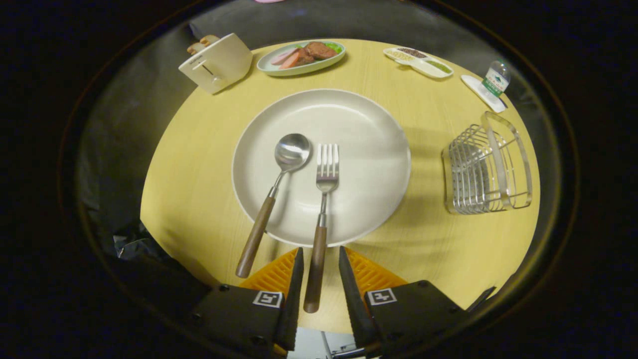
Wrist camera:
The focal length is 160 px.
the spot at column 328, row 159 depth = 19 centimetres
the spot at column 195, row 128 ↔ the spot at column 328, row 159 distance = 33 centimetres
line length the spot at column 258, row 193 to the spot at column 215, row 101 = 32 centimetres
depth to the spot at column 239, row 190 = 18 centimetres
